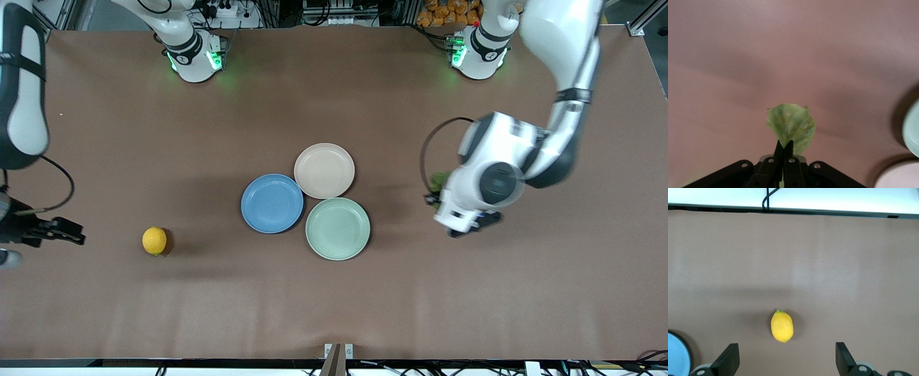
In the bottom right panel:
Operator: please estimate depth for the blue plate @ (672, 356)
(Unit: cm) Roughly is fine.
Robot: The range from the camera to the blue plate @ (672, 356) is 49cm.
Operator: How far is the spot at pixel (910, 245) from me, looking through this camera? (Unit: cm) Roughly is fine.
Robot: The spot at pixel (910, 245) appears at a camera distance of 49cm.
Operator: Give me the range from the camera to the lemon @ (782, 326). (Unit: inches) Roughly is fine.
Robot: In this image, the depth of the lemon @ (782, 326) is roughly 17in.
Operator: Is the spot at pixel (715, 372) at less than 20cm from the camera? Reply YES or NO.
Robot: YES
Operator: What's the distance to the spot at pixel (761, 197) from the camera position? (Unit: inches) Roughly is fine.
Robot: From where the picture was taken, the spot at pixel (761, 197) is about 20in away.
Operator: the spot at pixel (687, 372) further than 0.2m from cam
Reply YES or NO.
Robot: YES
